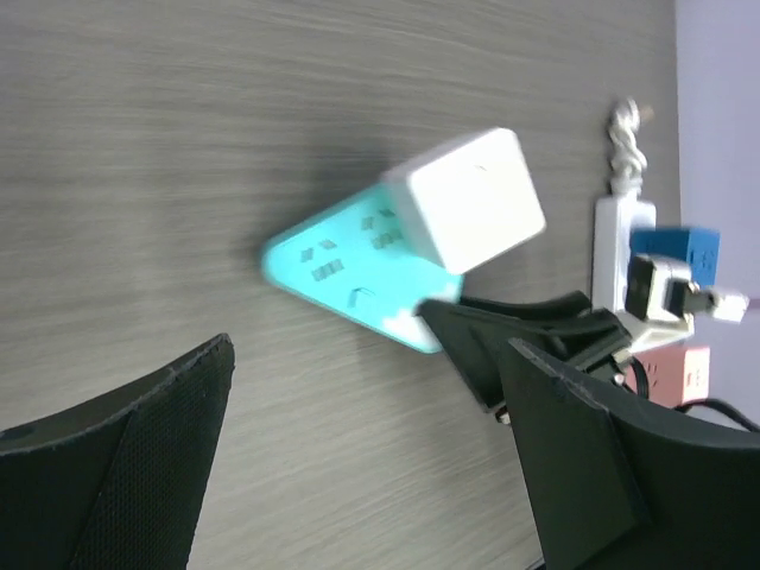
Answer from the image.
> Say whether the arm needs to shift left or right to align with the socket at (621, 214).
right
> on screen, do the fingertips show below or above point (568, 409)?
above
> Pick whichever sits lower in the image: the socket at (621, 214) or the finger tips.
the finger tips
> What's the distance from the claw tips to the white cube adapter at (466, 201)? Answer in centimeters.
11.6cm
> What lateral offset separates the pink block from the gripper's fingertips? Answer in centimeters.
right: 30.2cm
